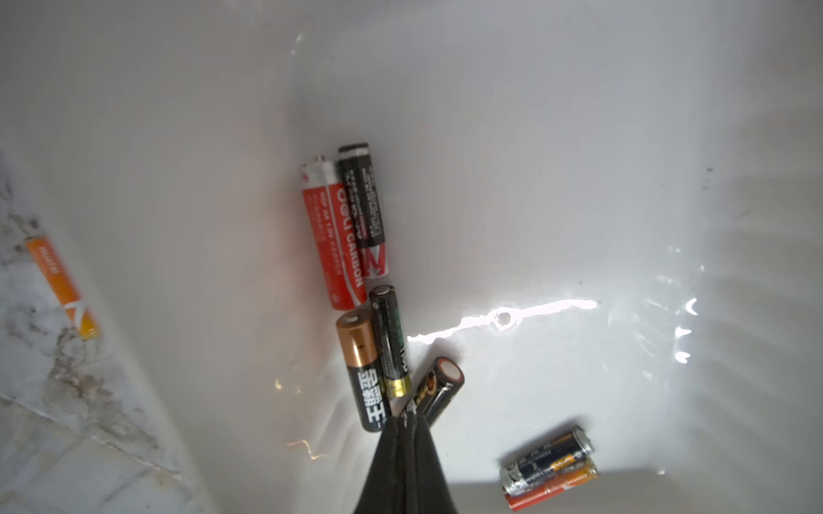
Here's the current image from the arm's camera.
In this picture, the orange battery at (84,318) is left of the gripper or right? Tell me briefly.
Left!
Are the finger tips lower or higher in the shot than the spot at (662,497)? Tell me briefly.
The finger tips are higher in the shot.
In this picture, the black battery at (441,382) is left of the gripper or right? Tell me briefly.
Right!
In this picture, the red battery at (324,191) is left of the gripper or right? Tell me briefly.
Left!
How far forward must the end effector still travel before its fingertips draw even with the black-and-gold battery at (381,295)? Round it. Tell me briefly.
Approx. 1 inch.
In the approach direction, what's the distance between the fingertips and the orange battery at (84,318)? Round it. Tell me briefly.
Approx. 2 inches.
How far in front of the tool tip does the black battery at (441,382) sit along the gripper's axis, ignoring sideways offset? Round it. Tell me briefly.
1 inch more.
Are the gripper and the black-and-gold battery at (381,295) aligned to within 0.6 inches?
no
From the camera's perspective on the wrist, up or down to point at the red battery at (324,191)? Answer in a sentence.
Go up to aim at the red battery at (324,191).
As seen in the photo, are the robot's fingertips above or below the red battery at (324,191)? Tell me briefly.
The robot's fingertips appear below the red battery at (324,191) in the photo.
